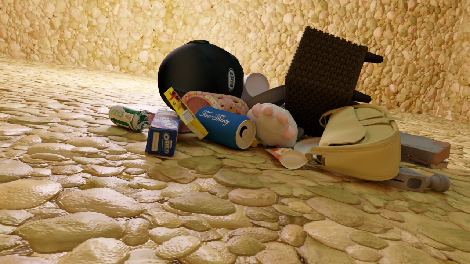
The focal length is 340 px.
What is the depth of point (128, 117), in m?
0.795
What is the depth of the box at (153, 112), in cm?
93.8
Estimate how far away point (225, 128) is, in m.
0.762
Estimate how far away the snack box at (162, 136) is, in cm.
73.7
